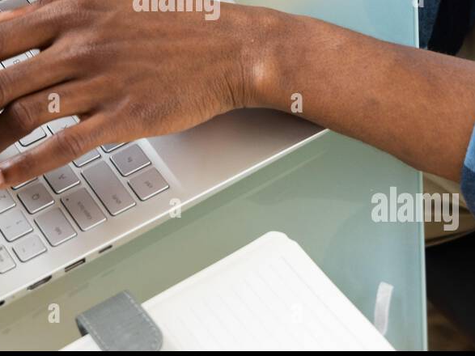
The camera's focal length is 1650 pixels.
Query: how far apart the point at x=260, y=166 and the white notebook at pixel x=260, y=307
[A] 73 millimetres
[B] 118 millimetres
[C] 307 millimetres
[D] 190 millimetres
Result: B
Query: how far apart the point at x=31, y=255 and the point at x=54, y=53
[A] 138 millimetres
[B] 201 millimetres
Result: A
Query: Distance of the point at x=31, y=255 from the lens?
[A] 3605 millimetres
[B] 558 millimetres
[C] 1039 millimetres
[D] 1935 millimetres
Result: C
